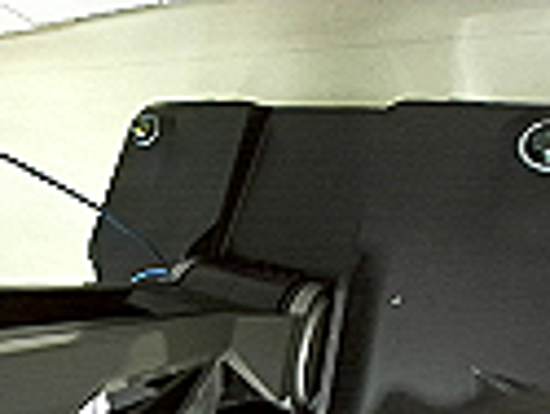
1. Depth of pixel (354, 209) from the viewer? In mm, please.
482 millimeters
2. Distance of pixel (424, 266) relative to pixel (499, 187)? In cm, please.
11.1 centimeters
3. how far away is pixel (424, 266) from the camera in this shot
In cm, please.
40.8 centimeters
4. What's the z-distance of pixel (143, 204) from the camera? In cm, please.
60.3 centimeters
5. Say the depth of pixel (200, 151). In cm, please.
58.3 centimeters
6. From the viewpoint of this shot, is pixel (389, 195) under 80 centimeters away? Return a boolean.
True
